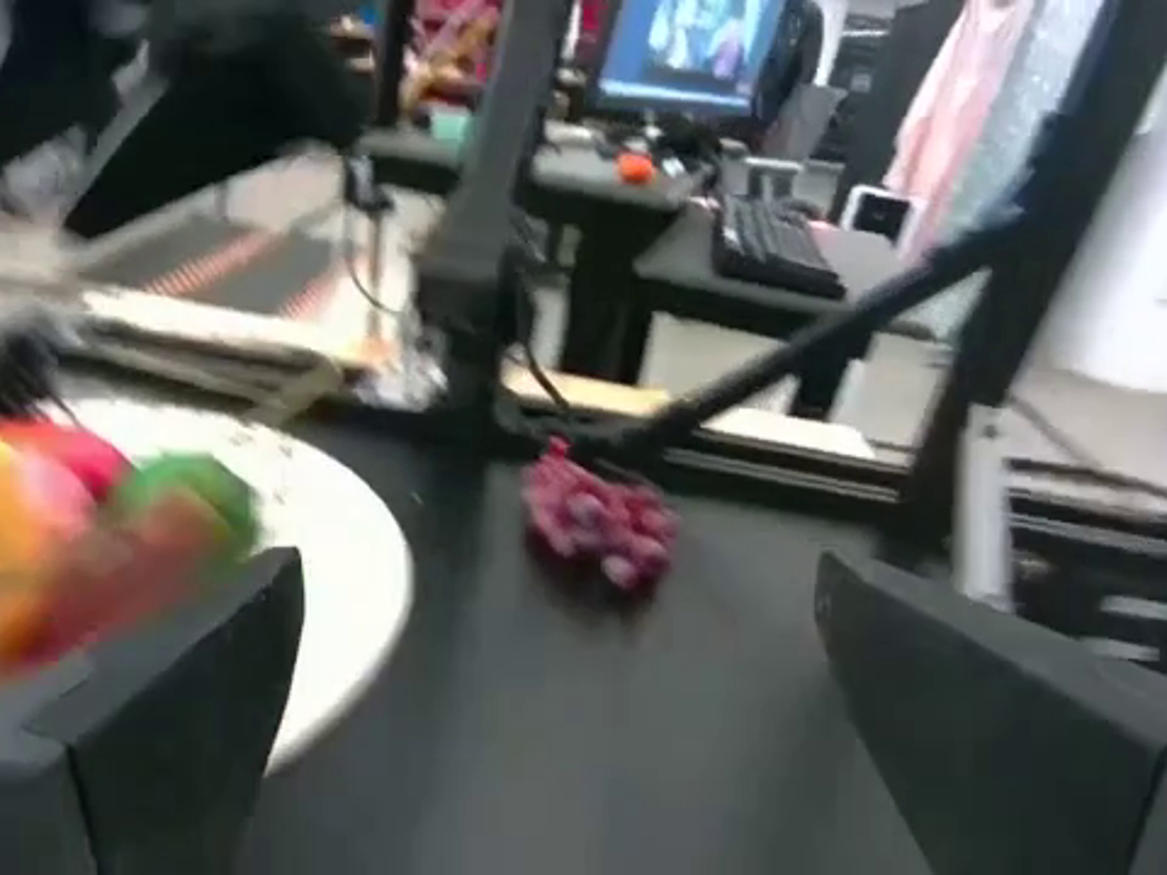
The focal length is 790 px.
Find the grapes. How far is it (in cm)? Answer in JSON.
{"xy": [596, 516], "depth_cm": 47.2}
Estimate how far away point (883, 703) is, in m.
0.091
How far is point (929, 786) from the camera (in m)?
0.084
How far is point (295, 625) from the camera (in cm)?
10.3
